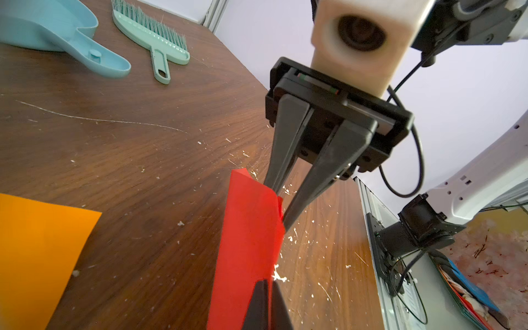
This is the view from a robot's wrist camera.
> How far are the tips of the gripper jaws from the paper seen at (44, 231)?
5.6 in.
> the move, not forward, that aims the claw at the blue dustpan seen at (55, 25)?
Left 9.4 in, then up 5.5 in.
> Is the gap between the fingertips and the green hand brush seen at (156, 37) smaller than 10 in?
No.
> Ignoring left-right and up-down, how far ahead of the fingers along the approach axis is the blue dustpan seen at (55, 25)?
8.0 in.
